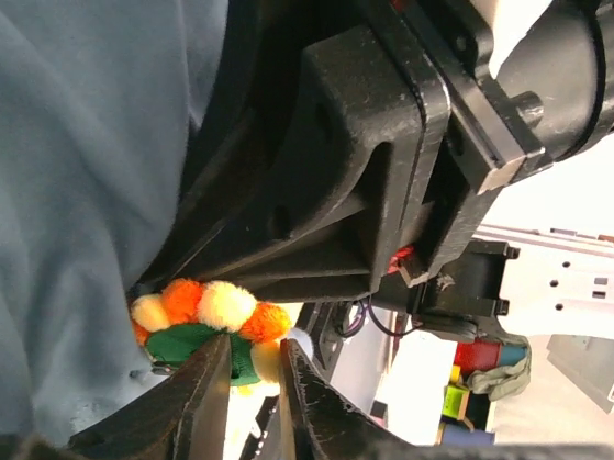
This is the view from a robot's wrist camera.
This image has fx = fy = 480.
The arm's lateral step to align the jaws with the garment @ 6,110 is 5.8 centimeters left.
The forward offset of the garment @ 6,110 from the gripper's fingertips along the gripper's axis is 2.3 centimeters.
